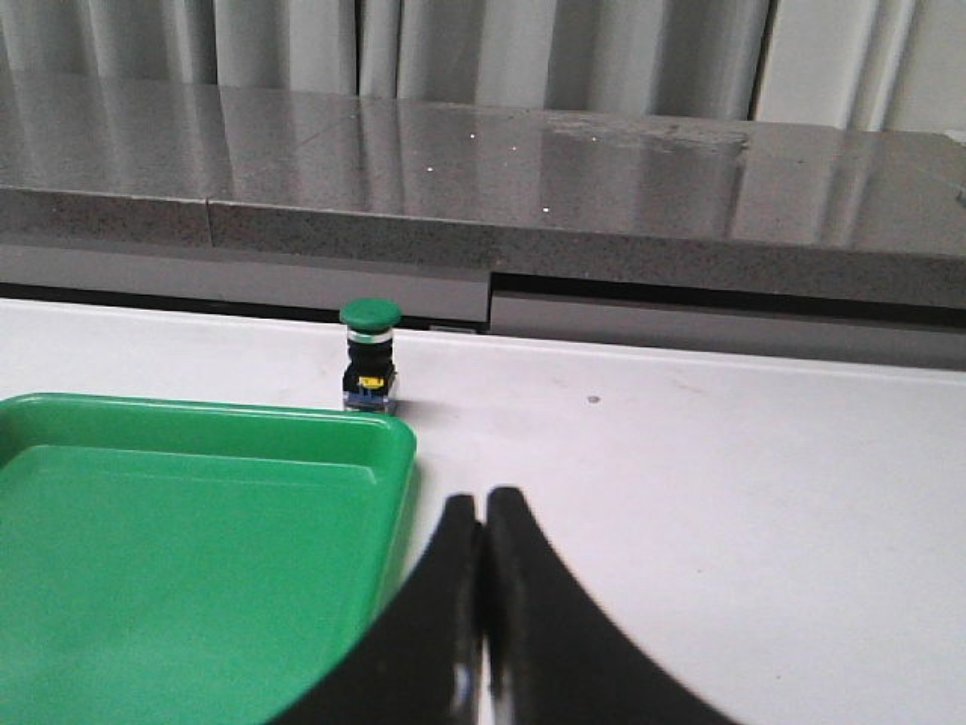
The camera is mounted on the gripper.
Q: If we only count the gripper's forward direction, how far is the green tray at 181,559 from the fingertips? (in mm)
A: 211 mm.
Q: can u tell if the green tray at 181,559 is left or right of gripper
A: Left.
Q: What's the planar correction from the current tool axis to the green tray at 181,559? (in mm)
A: Left by 149 mm; down by 157 mm.
